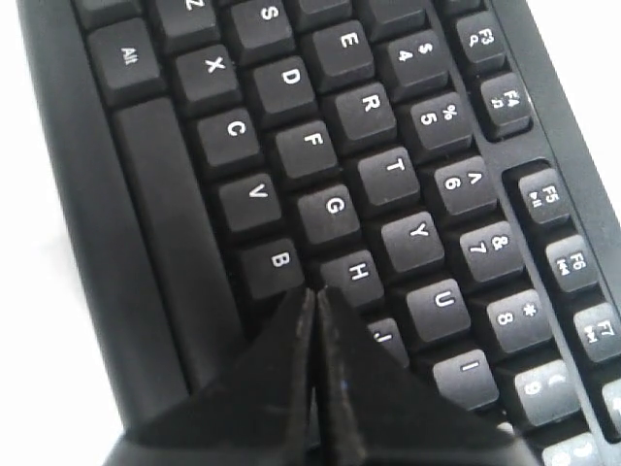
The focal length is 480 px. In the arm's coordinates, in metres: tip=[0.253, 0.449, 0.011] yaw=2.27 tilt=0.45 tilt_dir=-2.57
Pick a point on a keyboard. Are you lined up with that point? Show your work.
Keyboard: at (384, 150)
Going straight down, the gripper lands at: (315, 345)
Error right in the image ≈ 0.018 m
Error up in the image ≈ 0.051 m
Image right, in the arm's axes = (cos(yaw), sin(yaw)) = (cos(2.27), sin(2.27)) = (-0.644, 0.765)
Image up, in the arm's axes = (-sin(yaw), cos(yaw)) = (-0.765, -0.644)
Move = error right × image right + error up × image up = 0.018 × (-0.644, 0.765) + 0.051 × (-0.765, -0.644) = (-0.051, -0.019) m
New position = tip + move = (0.253, 0.449) + (-0.051, -0.019) = (0.202, 0.430) m
Length of the move = √((-0.051)² + (-0.019)²) = 0.054 m
Lined up (within 0.02 m)? 0.054 ≥ 0.02, so no
